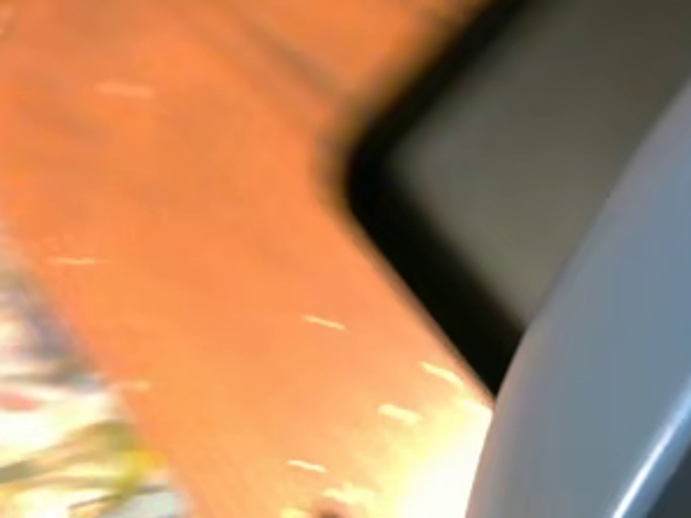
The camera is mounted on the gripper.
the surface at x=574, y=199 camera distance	30.0 cm
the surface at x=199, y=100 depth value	40.6 cm
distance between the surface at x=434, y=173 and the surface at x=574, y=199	6.5 cm
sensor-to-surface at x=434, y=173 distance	33.4 cm
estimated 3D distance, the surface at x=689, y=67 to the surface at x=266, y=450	25.8 cm
